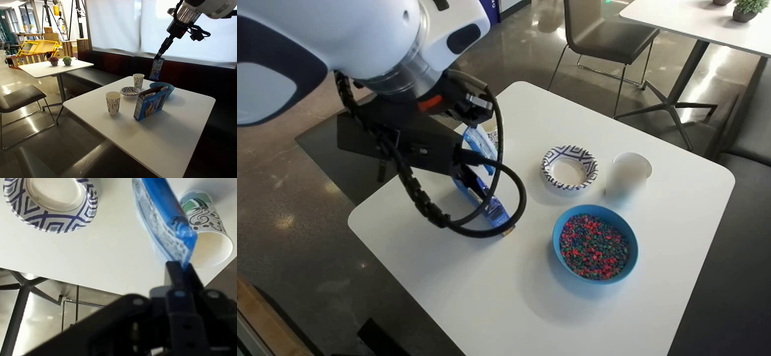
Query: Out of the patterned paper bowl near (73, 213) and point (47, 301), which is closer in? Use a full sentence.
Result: Looking at the patterned paper bowl near (73, 213) and point (47, 301), the camera sits closer to the patterned paper bowl near (73, 213).
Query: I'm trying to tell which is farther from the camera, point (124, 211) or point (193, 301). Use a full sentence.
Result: Depth comparison of point (124, 211) and point (193, 301): the farther is point (124, 211).
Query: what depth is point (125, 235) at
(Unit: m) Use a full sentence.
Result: Along the camera's viewing axis, point (125, 235) is 0.592 meters out.
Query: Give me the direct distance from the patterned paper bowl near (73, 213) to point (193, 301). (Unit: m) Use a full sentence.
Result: The distance of the patterned paper bowl near (73, 213) from point (193, 301) is about 0.437 meters.
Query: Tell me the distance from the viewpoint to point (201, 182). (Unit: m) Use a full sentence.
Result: The estimated depth of point (201, 182) from the camera is 0.481 meters.
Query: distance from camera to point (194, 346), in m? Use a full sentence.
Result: The range from the camera to point (194, 346) is 0.089 meters.
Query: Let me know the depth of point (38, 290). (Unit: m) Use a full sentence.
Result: The z-distance from the camera to point (38, 290) is 2.078 meters.
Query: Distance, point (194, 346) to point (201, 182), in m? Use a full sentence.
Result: From point (194, 346) to point (201, 182) it is 0.441 meters.
